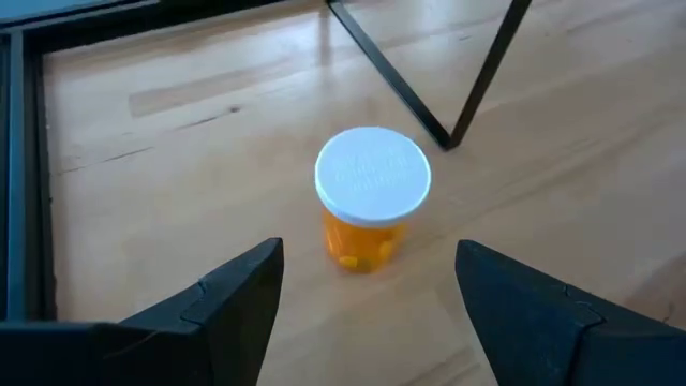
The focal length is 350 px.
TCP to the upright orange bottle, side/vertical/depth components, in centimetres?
Left: 0.1 centimeters; up: 0.6 centimeters; forward: 1.8 centimeters.

